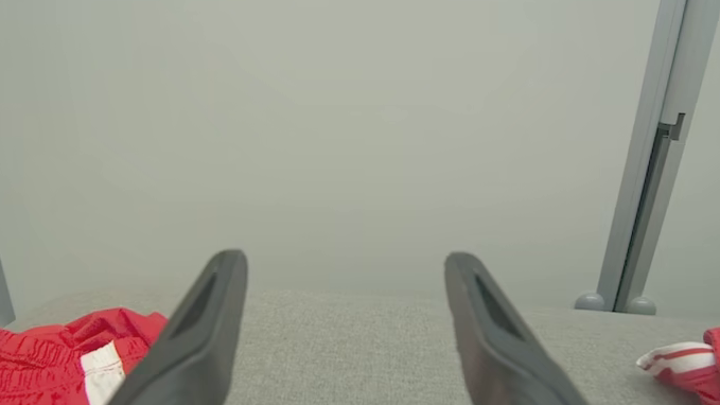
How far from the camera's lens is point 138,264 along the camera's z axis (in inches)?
32.04

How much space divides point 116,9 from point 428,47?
1.359 ft

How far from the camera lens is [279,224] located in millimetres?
762

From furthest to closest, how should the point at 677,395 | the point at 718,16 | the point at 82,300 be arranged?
the point at 718,16 → the point at 82,300 → the point at 677,395

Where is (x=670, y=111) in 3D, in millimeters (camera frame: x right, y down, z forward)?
(393, -114, 654)

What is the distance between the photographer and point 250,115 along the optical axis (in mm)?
717

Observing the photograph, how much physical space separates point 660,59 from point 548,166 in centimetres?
18.1

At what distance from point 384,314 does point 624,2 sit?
0.477 metres

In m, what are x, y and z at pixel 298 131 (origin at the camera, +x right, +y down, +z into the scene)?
(-0.083, -0.095, 0.716)

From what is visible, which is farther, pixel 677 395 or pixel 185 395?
pixel 677 395

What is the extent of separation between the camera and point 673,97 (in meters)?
0.648

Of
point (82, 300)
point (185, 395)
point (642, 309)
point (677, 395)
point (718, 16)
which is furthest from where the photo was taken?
point (642, 309)

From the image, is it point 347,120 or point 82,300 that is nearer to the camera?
point 82,300

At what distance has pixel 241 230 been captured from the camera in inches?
30.43

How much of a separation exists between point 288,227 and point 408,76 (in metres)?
0.272

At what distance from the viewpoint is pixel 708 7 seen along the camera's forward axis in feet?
2.006

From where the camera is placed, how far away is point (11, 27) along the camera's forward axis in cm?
72.0

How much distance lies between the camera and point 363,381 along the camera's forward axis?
34.0 cm

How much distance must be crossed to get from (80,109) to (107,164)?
85 mm

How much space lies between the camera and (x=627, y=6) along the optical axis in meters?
0.621

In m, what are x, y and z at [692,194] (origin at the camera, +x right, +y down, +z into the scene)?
(0.439, -0.010, 0.676)

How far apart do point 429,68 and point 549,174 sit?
0.212 m

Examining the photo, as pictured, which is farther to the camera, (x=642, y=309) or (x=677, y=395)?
(x=642, y=309)
